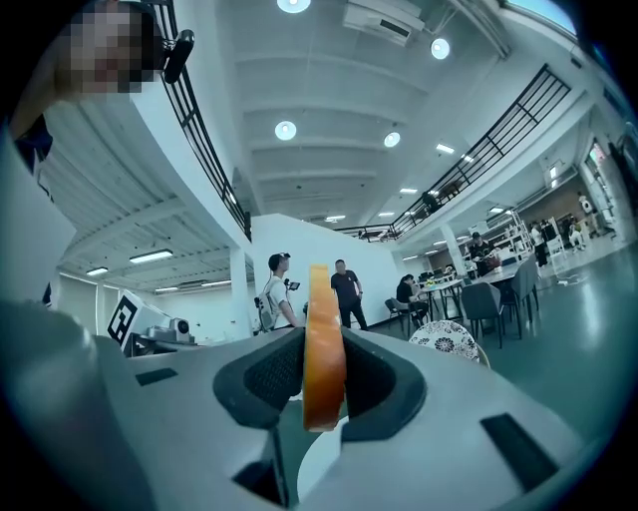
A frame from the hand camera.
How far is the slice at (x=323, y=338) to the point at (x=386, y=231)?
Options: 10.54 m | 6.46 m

6.46 m

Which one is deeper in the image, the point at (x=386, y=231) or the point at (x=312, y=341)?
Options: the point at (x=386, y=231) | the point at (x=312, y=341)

the point at (x=386, y=231)

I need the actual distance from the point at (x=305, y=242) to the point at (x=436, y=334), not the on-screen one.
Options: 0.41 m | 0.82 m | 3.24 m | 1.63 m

3.24 m

